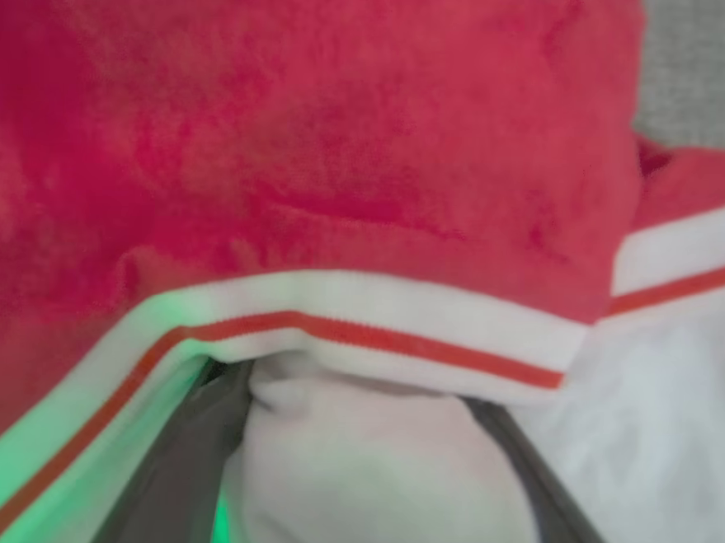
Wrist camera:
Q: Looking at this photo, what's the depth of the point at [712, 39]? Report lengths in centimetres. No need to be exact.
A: 9 centimeters
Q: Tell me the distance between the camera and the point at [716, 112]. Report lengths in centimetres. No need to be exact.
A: 10 centimeters
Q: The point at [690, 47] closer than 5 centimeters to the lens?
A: no
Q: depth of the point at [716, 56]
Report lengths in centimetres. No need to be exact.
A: 9 centimeters
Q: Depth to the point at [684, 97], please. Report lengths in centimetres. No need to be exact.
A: 10 centimeters
